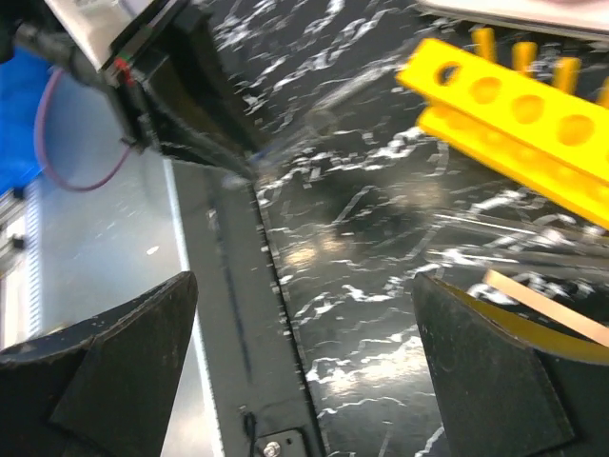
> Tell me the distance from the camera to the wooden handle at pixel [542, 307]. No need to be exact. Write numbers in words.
twenty-nine centimetres
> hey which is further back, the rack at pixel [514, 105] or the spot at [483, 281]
the spot at [483, 281]
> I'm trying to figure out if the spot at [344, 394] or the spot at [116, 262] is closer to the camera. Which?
the spot at [344, 394]
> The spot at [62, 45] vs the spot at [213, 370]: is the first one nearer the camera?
yes
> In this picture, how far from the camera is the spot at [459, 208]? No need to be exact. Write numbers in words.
thirty-four centimetres
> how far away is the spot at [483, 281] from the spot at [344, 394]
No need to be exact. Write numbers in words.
seventeen centimetres
